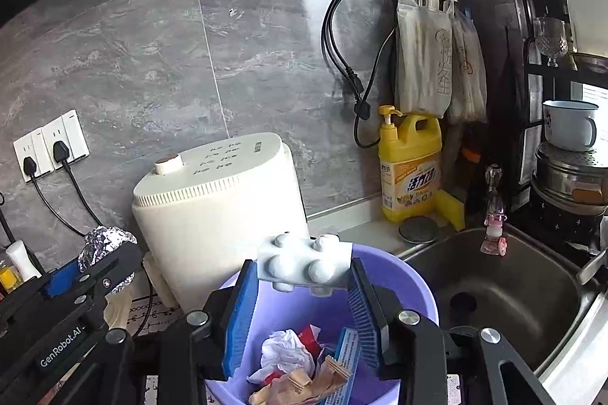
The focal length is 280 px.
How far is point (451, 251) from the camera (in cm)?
51.0
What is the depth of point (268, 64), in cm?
45.0
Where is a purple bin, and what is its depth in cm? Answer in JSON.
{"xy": [411, 291], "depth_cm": 22.0}
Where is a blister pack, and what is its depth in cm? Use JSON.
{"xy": [304, 262], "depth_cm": 11.7}
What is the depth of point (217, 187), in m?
0.26
